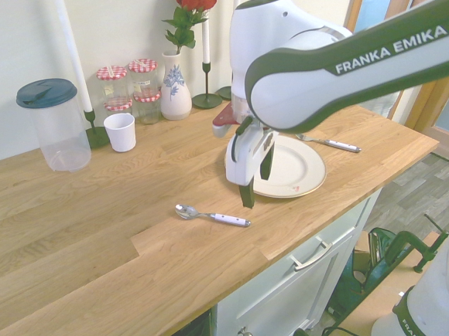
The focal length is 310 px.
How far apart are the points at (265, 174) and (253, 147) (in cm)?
16.8
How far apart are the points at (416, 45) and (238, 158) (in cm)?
25.9
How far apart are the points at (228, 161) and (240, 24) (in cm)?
19.4
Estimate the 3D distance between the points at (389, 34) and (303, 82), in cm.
7.9
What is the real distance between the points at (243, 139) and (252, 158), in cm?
4.3
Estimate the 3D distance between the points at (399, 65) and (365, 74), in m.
0.026
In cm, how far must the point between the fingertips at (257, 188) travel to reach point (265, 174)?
4.0
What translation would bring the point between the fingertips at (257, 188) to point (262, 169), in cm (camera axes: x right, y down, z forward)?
1.3, -3.6, 2.0
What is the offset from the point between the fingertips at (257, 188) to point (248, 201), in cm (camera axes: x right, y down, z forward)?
-2.3, 2.0, -4.0
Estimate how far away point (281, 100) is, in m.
0.320
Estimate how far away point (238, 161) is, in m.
0.459
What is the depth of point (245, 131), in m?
0.466
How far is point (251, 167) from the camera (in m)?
0.483
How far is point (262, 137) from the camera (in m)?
0.507
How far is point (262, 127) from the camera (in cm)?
48.6
